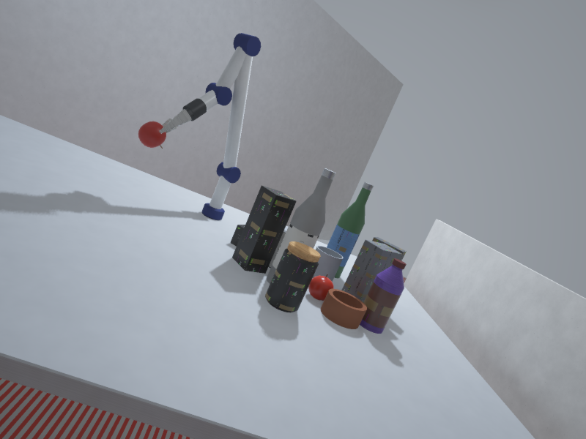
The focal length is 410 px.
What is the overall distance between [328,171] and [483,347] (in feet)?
2.180

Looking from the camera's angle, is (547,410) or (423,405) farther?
(547,410)

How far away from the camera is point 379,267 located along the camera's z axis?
1023mm

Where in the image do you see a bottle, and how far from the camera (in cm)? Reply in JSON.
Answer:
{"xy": [349, 227], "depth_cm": 122.0}

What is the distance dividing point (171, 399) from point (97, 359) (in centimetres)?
10.2

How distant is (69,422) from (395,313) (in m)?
1.167

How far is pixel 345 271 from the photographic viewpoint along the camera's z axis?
4.512 ft

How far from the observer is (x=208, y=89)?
3.885ft

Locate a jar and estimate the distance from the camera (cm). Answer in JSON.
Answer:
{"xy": [292, 276], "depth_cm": 83.6}

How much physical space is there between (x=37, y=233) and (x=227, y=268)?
38.9cm

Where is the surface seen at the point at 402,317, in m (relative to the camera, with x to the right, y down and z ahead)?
(0.306, 0.276, 1.149)

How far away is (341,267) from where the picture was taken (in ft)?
4.107

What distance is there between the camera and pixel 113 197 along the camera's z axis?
1.116 metres

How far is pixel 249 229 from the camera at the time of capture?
101.2cm

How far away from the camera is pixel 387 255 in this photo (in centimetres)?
102.4

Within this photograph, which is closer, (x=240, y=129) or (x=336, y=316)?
(x=336, y=316)

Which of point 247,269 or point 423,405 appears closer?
point 423,405

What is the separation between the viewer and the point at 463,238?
56.33 inches

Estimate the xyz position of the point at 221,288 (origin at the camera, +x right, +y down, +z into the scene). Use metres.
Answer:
(-0.146, 0.142, 0.840)
